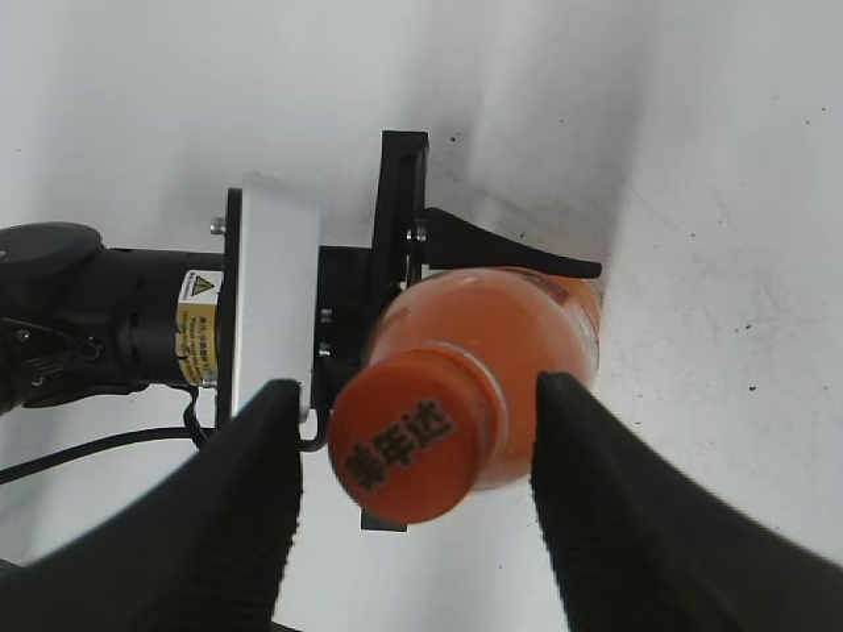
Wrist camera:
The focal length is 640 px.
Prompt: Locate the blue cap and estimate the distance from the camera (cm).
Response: No blue cap in view, so I can't say.

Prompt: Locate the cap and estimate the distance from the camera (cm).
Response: column 406, row 441, 10.7 cm

